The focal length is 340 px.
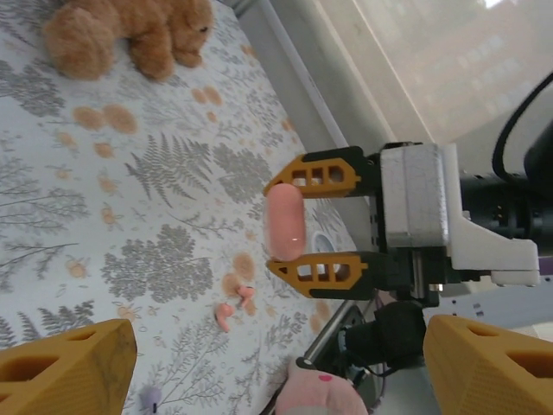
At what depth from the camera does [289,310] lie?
0.489 m

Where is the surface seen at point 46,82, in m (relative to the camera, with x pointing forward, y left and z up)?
(0.343, 0.231, 0.127)

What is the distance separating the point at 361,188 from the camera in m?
0.206

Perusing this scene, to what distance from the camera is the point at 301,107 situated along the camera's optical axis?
89.9cm

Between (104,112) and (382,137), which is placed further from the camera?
(382,137)

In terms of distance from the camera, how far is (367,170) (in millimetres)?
203

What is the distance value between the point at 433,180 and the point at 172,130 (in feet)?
1.298

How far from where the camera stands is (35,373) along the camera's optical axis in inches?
2.88

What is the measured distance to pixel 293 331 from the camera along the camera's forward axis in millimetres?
476

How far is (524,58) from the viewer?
658 millimetres

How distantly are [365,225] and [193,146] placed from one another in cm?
54.3

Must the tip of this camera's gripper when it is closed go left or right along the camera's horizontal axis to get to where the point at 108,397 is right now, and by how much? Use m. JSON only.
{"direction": "left", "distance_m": 0.042}

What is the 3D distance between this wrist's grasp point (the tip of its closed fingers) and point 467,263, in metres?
0.085

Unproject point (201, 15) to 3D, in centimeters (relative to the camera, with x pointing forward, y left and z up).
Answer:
(49.0, 10.3, 27.8)

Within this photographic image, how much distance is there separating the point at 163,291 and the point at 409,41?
73.4 cm

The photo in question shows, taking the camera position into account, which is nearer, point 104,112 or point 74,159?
point 74,159

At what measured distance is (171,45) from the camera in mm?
522

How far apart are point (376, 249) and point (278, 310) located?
10.28 inches

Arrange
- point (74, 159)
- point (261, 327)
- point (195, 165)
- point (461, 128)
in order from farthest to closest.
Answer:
1. point (461, 128)
2. point (195, 165)
3. point (261, 327)
4. point (74, 159)

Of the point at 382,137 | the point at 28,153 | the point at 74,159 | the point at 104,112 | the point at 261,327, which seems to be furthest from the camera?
the point at 382,137

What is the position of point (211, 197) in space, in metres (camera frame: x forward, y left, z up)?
(0.465, 0.084, 0.014)

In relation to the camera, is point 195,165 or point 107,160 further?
point 195,165

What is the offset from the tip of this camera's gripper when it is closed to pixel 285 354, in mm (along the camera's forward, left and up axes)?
(350, -15, -156)

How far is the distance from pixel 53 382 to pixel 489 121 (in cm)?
84.2

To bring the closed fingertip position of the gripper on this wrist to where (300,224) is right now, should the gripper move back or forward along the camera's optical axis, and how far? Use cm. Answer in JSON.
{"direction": "forward", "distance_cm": 10.3}

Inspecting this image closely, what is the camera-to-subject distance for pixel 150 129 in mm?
430

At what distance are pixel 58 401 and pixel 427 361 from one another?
8.8 cm
